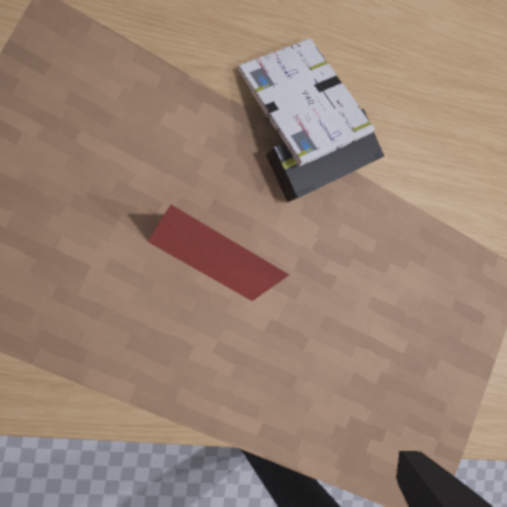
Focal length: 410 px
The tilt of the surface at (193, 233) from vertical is 28 degrees.
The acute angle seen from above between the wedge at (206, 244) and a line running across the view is 29 degrees.
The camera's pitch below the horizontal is 72 degrees.
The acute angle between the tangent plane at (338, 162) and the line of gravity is 90 degrees.
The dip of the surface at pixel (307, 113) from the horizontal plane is 17 degrees.
